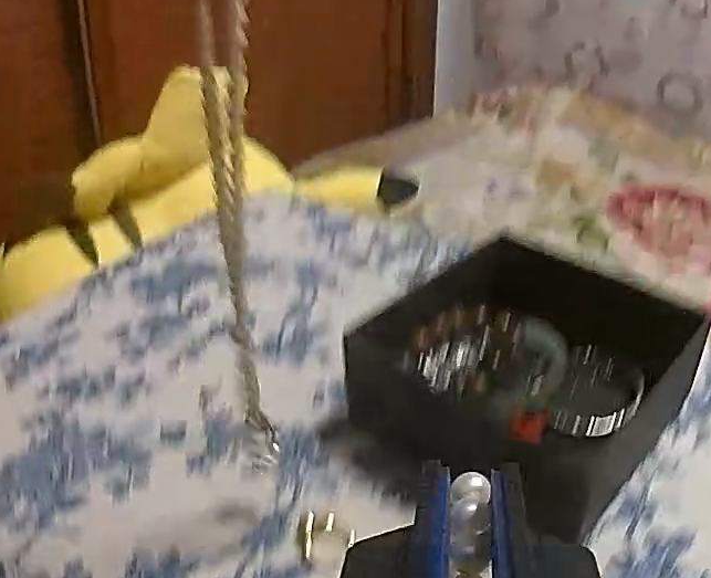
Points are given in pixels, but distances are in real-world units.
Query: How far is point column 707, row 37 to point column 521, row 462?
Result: It's about 200.1 cm.
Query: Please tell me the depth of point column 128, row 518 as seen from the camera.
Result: Maybe 29.2 cm.
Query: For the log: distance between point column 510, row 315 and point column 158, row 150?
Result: approx 51.1 cm
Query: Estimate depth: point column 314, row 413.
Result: Maybe 34.4 cm.
